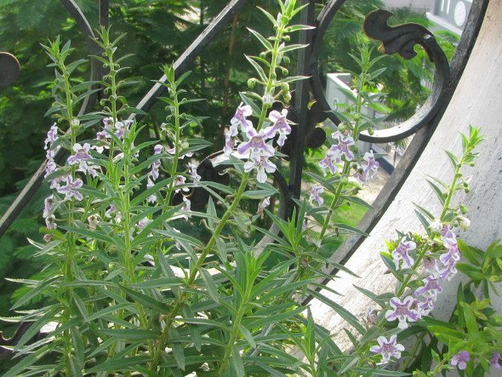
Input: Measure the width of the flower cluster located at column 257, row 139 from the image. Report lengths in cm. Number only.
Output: 5.3
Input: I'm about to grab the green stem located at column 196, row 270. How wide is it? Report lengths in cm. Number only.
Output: 0.5
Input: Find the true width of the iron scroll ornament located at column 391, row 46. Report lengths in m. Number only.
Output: 0.139
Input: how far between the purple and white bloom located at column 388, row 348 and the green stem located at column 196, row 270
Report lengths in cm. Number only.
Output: 17.3
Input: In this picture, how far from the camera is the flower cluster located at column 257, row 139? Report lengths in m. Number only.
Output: 0.829
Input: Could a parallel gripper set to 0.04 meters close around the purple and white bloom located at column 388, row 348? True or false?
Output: true
